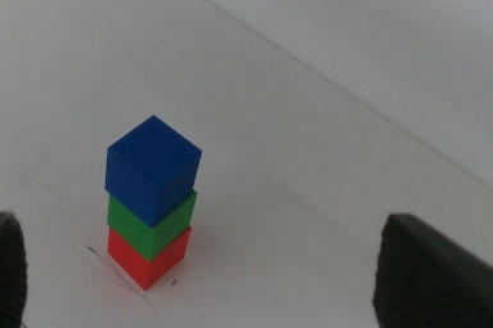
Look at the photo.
1. Compared to the green cube at (149, 238), is the blue cube at (152, 166) down or up on screen?
(A) down
(B) up
B
2. Quick check: is the blue cube at (152, 166) too wide for fingers that open to 16 centimeters?
(A) No
(B) Yes
A
3. If we moved the blue cube at (152, 166) instead of the camera, which way sideways would it need to go to be horizontally centred in the photo?
(A) left
(B) right
B
4. Give the horizontal direction the green cube at (149, 238) has to move in to be centred in the image.
(A) left
(B) right
B
